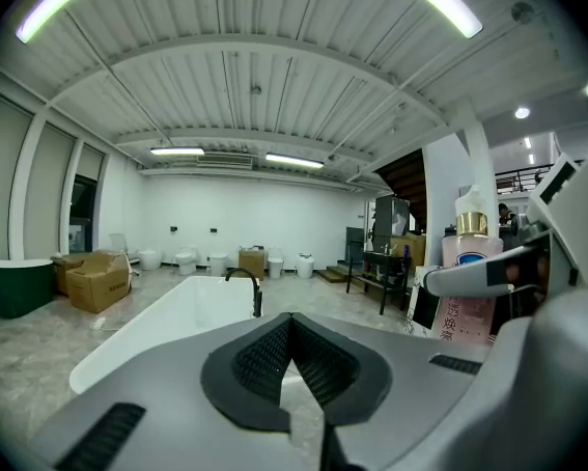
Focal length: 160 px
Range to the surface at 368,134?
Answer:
About 2.17 m.
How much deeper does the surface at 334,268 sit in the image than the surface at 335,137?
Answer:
About 1.51 m.
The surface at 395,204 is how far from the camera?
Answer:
About 2.56 m.
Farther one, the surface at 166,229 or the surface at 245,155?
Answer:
The surface at 166,229.
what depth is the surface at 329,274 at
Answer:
About 3.55 m.
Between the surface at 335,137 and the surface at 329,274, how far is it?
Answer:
About 2.84 m.
